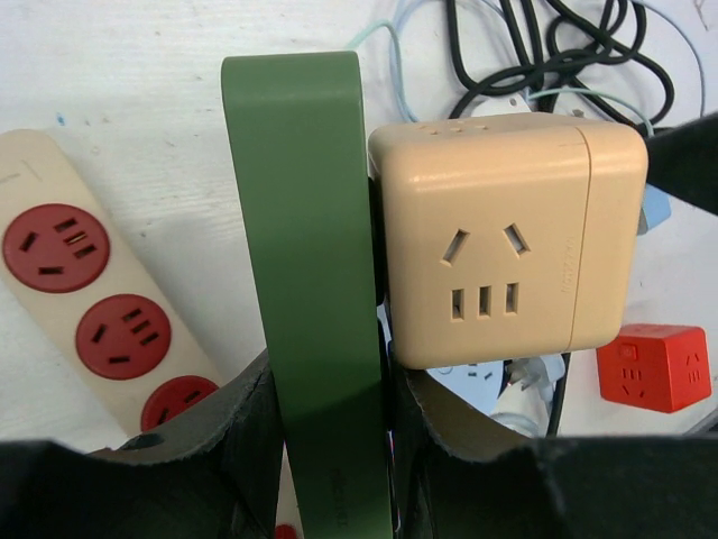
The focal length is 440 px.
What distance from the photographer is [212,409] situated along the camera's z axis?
0.088 meters

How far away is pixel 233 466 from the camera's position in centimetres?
7.4

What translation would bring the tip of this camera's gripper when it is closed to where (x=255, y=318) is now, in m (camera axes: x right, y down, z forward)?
(-0.053, 0.001, 0.094)

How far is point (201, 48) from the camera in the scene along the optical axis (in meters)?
0.236

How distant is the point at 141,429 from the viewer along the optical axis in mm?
188

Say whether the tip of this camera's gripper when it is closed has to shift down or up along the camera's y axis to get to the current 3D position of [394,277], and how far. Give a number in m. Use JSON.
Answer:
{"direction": "up", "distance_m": 0.023}

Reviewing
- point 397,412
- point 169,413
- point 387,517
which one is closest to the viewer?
point 397,412

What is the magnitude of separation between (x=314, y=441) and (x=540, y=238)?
0.257ft

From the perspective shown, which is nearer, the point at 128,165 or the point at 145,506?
the point at 145,506

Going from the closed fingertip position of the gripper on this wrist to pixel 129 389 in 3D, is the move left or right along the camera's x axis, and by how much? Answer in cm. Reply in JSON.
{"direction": "left", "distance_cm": 9.4}

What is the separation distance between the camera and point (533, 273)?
0.098 metres

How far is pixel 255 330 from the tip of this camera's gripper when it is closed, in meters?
0.108

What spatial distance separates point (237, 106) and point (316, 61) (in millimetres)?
19

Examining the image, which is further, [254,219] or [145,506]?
[254,219]

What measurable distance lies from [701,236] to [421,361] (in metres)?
0.516

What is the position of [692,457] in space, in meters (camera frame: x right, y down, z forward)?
(0.025, 0.014, 0.033)

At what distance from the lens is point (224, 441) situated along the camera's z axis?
71 millimetres

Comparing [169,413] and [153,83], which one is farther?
[153,83]

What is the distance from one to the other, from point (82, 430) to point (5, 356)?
4.7cm

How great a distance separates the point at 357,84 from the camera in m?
0.087

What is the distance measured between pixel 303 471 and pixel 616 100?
1.384 ft

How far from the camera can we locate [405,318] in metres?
0.103

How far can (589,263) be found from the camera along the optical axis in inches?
3.84

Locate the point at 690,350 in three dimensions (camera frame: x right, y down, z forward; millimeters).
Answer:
(258, 62, 344)

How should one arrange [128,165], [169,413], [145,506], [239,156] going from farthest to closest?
[128,165] → [169,413] → [239,156] → [145,506]

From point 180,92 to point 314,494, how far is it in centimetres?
20.7

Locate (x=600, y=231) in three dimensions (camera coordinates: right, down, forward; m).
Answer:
(0.051, -0.009, 0.095)
